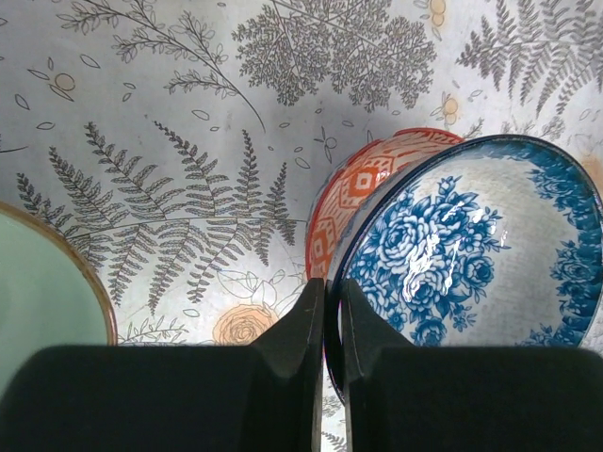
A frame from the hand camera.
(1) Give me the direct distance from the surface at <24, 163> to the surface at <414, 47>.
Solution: 21.1 cm
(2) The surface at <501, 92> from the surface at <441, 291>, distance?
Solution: 16.4 cm
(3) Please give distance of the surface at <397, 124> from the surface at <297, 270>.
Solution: 10.9 cm
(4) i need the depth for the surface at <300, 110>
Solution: 22.6 cm
